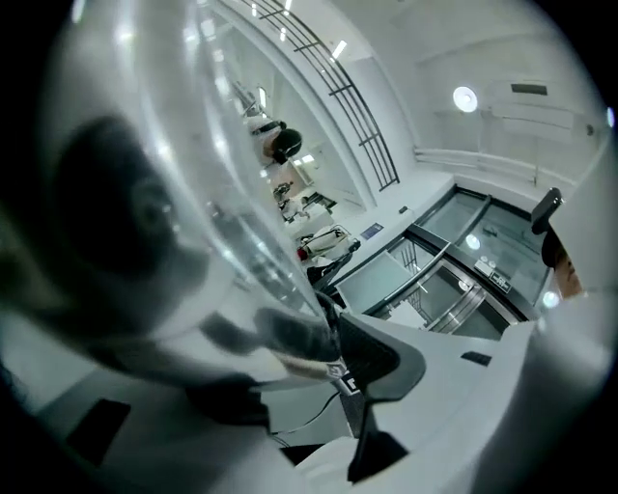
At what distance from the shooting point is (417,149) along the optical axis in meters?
3.30

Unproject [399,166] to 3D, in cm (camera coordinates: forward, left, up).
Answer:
(350.6, -262.1, 223.6)

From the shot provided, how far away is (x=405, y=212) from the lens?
2838mm

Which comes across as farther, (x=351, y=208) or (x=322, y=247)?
(x=351, y=208)

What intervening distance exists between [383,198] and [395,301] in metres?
2.74

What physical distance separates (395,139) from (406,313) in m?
4.23

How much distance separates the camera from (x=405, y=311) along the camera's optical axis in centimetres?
193.5

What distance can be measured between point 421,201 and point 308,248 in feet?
9.17

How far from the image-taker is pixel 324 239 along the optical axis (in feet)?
10.17

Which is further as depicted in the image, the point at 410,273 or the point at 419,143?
the point at 419,143

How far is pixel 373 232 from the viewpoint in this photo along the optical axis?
3.07 m

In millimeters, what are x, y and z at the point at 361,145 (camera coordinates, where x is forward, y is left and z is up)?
(3054, -1311, 2423)

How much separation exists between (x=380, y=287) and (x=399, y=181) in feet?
10.28

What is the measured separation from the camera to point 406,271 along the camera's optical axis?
2.40 m

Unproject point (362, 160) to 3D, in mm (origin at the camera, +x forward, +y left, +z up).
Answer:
(3004, -1267, 1941)

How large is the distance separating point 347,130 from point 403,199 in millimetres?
2070

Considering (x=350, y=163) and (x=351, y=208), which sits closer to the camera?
(x=350, y=163)

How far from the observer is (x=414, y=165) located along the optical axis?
359.6 cm

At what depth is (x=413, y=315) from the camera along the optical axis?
179.8 cm

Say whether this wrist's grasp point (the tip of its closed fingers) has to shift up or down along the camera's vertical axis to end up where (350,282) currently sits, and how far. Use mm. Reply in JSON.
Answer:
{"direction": "down", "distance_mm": 772}

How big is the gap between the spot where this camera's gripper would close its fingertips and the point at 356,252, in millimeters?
2979

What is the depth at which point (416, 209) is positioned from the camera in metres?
2.73

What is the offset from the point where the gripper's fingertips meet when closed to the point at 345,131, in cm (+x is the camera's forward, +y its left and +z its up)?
(251.8, -79.0, 246.9)

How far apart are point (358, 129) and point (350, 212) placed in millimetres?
2223
